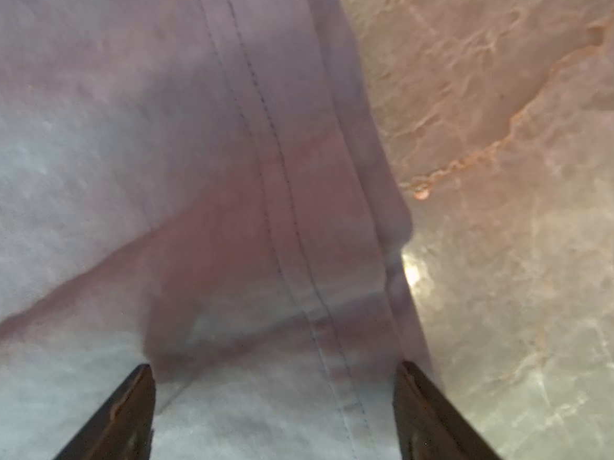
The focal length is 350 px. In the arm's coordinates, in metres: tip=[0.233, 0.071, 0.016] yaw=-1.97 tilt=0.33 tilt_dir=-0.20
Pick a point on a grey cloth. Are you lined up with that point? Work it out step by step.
Grey cloth: pixel (83, 176)
Going straight down, the gripper lands at: (267, 367)
Gap right in the image ≈ -0.048 m
Gap up in the image ≈ 0.052 m
Image right, in the arm's axes = (cos(yaw), sin(yaw)) = (cos(-1.97), sin(-1.97)) = (-0.389, -0.921)
Image up, in the arm's axes = (-sin(yaw), cos(yaw)) = (0.921, -0.389)
Move = gap right × image right + gap up × image up = -0.048 × (-0.389, -0.921) + 0.052 × (0.921, -0.389) = (0.067, 0.024) m
Target = tip + move = (0.233, 0.071) + (0.067, 0.024) = (0.300, 0.095) m
Length of the move = √(0.067² + 0.024²) = 0.071 m
Lined up (within 0.02 m)? 0.071 ≥ 0.02, so no
